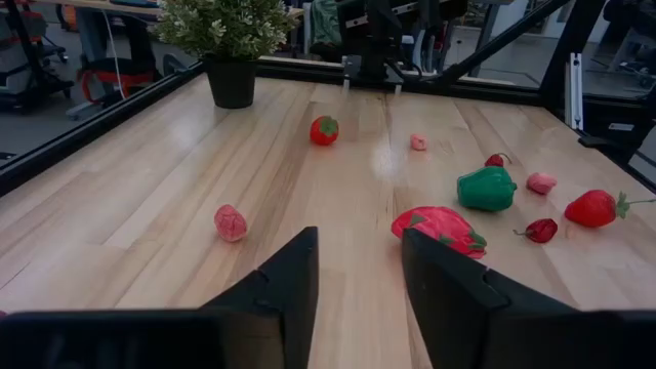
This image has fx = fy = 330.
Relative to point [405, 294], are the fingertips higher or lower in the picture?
Higher
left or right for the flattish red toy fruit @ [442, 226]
Right
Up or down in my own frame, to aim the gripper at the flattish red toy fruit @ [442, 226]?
Down
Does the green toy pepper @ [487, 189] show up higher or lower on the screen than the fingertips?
Higher
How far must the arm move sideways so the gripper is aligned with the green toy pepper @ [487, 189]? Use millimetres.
Right 151 mm
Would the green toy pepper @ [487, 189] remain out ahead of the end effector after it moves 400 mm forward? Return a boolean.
False
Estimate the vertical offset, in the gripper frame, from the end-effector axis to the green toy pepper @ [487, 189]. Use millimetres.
Down 63 mm
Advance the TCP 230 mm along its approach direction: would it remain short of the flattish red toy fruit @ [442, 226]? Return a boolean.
False
